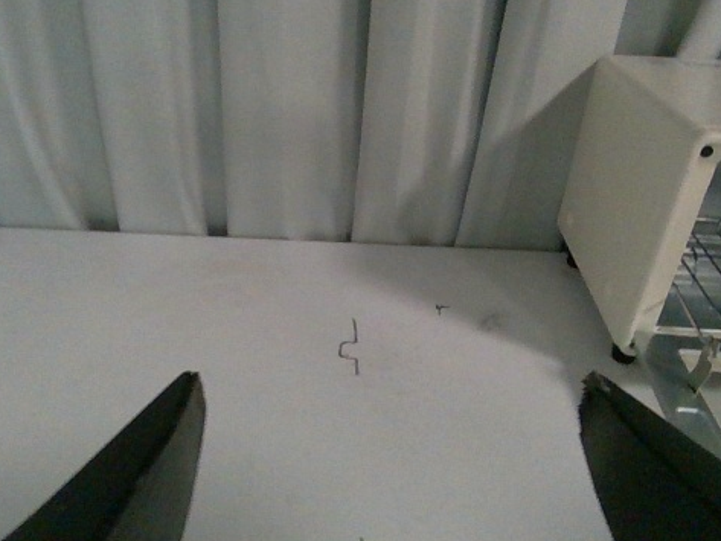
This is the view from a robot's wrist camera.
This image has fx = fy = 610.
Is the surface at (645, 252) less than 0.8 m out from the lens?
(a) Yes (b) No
a
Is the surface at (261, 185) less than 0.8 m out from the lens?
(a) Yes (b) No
a
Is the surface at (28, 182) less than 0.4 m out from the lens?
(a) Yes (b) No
b
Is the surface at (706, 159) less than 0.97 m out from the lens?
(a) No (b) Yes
b
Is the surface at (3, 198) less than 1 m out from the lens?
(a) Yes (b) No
a
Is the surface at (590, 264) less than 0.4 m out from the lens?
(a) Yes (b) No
b
